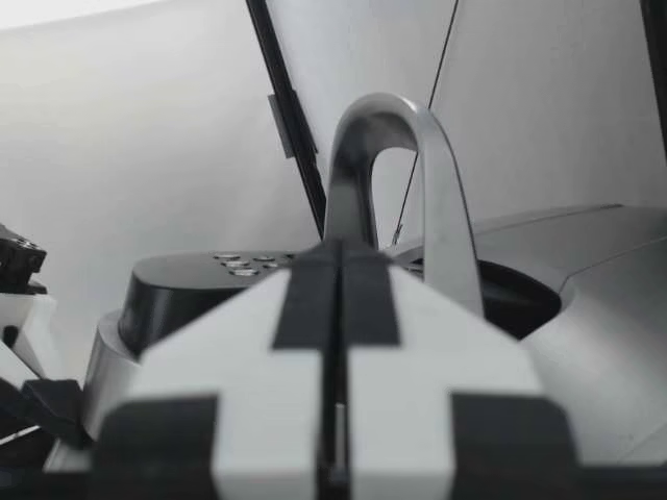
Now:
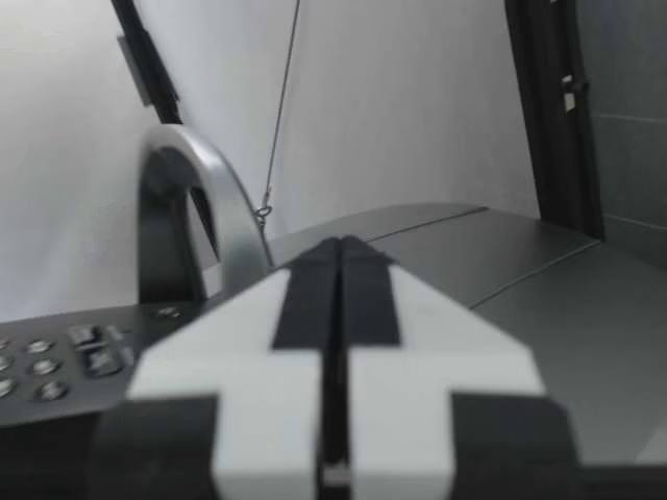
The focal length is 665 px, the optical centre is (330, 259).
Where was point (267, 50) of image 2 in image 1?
[409, 95]
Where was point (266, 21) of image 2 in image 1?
[410, 68]
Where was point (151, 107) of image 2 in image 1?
[293, 159]
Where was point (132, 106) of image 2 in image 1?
[276, 157]
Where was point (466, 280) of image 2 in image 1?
[603, 247]
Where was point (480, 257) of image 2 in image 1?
[615, 234]
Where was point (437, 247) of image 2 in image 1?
[574, 229]
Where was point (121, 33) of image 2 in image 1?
[271, 92]
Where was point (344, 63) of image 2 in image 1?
[482, 97]
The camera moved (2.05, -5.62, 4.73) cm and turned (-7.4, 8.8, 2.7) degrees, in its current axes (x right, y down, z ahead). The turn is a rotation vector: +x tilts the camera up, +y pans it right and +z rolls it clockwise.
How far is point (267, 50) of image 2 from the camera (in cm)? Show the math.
Match in image 1: (409, 95)
Lens distortion: small
Without the rotation = (409, 95) rotated by (7.4, -8.8, -2.7) degrees = (297, 0)
Disparity in y = 0 - 50 = -50 px
Pixels from centre = 0 - 259 = -259 px
Depth = (focal length · move down - pixels from centre · move ahead) / disparity = (665 · (-5.62) - (-259) · 4.73) / (-50) = (-3737.3 - (-1225.07)) / (-50) = -2512.23 / (-50) = 50.2 cm
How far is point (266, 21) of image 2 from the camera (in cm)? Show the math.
Match in image 1: (410, 68)
Lens distortion: small
Without the rotation = (410, 68) rotated by (7.4, -8.8, -2.7) degrees = (297, -29)
Disparity in y = -29 - 21 = -50 px
Pixels from centre = -29 - 259 = -288 px
Depth = (focal length · move down - pixels from centre · move ahead) / disparity = (665 · (-5.62) - (-288) · 4.73) / (-50) = (-3737.3 - (-1362.24)) / (-50) = -2375.06 / (-50) = 47.5 cm
